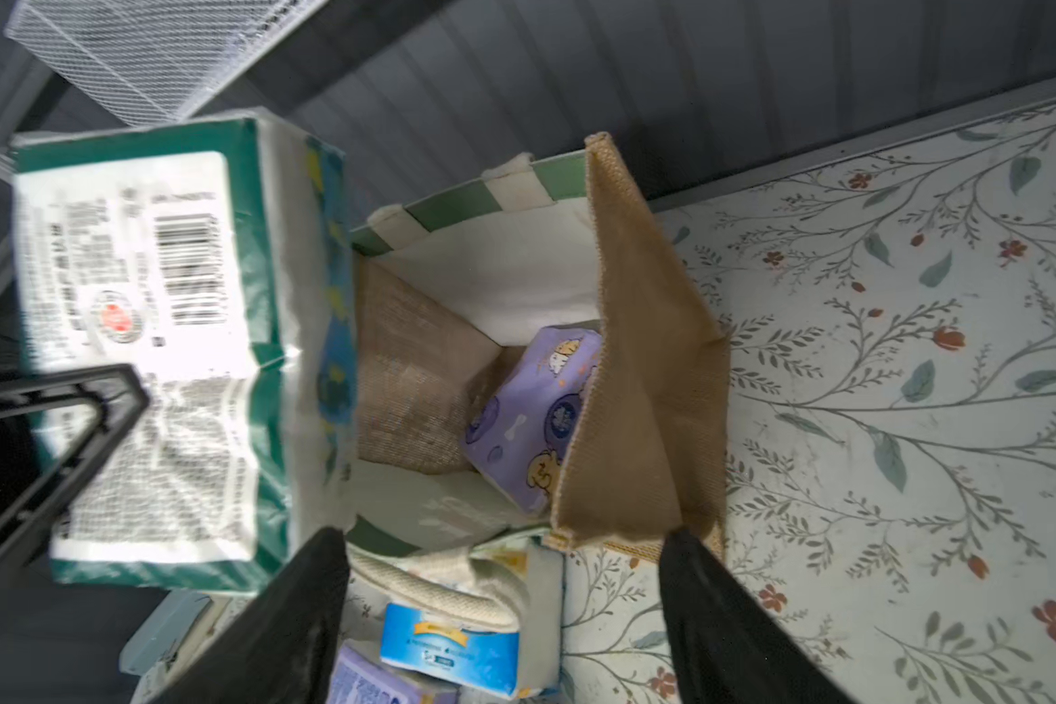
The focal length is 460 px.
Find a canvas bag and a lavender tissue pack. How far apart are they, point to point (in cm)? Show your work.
Canvas bag: pixel (534, 249), depth ≈ 33.3 cm
Lavender tissue pack: pixel (520, 432), depth ≈ 34.8 cm
Offset in the image plane ≈ 13.0 cm
Depth offset = 34.8 - 33.3 = 1.5 cm
Distance = sqrt(offset in the image plane^2 + depth offset^2) = sqrt(13.0^2 + 1.5^2) = 13.1 cm
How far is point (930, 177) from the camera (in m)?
0.362
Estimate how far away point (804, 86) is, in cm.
38.9
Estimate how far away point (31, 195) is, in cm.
14.8
